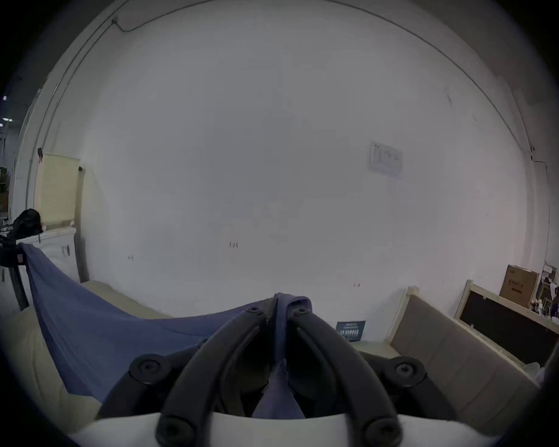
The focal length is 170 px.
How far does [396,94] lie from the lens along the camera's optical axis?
0.687 m

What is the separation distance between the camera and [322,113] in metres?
0.699

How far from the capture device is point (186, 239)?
731mm

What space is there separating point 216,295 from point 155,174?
67.7cm

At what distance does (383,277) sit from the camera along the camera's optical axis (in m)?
0.757

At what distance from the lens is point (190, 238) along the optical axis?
28.77 inches

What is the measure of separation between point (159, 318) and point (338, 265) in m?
0.970

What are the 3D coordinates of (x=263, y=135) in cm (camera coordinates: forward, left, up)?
(70.4, 7.3, 38.9)

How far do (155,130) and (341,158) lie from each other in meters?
0.975

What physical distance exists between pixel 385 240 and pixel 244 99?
3.200 feet

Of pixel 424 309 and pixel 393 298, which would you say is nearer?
pixel 424 309

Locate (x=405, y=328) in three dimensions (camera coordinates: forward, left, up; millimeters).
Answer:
(618, -645, -540)

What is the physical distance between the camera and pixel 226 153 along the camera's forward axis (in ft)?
2.319

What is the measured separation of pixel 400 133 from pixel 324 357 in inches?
41.98

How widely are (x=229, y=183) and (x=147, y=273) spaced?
67.0 cm

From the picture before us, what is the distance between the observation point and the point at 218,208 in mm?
724

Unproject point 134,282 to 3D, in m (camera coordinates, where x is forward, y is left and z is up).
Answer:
(0.741, 0.850, -0.341)

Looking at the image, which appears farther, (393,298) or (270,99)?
(393,298)

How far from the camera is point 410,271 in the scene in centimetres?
75.7

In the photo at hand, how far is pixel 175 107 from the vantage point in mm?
675
